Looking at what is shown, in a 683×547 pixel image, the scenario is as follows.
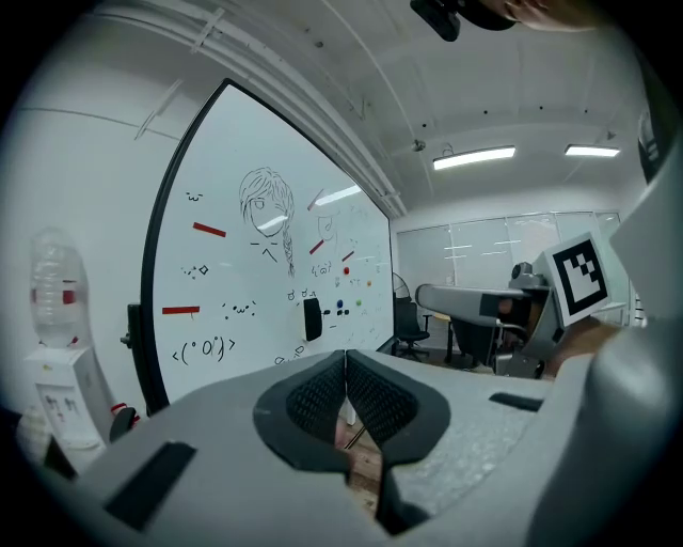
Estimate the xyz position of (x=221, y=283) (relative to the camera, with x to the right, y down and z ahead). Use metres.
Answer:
(-0.229, 0.022, 0.264)

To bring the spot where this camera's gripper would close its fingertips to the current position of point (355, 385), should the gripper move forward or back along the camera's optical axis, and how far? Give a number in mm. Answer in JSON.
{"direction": "back", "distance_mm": 24}

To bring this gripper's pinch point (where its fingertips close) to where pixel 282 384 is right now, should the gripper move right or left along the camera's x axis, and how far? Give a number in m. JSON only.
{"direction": "left", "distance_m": 0.035}

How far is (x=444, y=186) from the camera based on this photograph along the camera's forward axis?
2731mm

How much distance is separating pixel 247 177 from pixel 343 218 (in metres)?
0.400

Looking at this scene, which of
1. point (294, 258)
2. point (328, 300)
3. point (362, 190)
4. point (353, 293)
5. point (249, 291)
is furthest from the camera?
point (362, 190)

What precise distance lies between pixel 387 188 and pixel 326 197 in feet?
7.059

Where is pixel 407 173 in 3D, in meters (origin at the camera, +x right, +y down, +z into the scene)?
(1.207, -1.833, 2.611)

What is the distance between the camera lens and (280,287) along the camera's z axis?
1.238 feet

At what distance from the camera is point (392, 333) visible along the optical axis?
1061 millimetres

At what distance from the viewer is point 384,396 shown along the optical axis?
6.4 cm

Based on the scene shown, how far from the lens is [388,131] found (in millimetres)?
1825

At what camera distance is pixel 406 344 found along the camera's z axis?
272.2 cm

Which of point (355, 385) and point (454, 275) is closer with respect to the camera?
point (355, 385)

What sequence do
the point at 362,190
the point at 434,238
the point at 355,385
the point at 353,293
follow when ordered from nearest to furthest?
1. the point at 355,385
2. the point at 353,293
3. the point at 362,190
4. the point at 434,238

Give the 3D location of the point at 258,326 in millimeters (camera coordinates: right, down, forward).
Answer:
(-183, 120, 321)

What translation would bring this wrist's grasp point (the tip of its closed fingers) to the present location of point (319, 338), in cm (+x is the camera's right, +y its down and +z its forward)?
(-7.8, 15.2, 36.6)

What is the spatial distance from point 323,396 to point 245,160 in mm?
457

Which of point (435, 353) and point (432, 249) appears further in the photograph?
point (432, 249)

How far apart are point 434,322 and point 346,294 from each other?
275.7 centimetres

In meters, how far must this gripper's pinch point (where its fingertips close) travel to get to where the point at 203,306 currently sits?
0.283

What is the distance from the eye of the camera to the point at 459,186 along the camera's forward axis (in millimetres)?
2564

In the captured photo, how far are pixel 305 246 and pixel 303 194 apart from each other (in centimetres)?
16.3

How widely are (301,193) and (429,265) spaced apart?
9.833 ft

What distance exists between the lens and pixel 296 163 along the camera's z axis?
0.437 m

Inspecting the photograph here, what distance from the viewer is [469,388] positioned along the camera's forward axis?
0.044m
